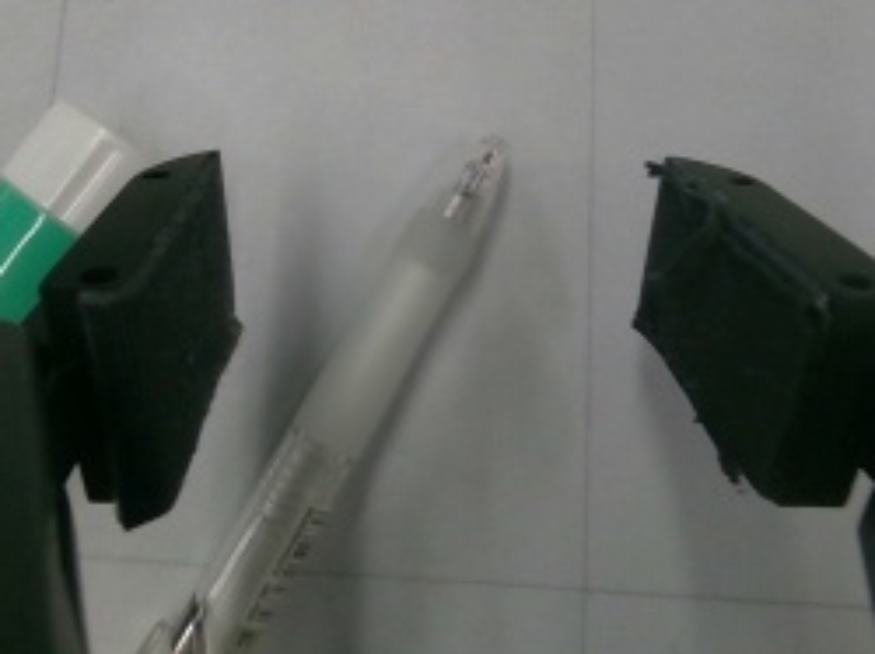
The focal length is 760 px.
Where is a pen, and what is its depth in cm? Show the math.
Position in the image: (348, 396)
Endpoints: (300, 409), (362, 448)
Size in pixels = sqrt((362 - 300)^2 + (448 - 409)^2) = 73 px
True size ≈ 1.1 cm
Depth = focal length * true size / size in pixels = 760 * 1.1 / 73 = 11.5 cm
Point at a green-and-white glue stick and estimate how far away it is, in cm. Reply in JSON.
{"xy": [71, 169], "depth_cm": 10.3}
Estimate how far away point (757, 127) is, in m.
0.127
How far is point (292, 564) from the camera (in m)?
0.113
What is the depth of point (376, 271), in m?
0.125
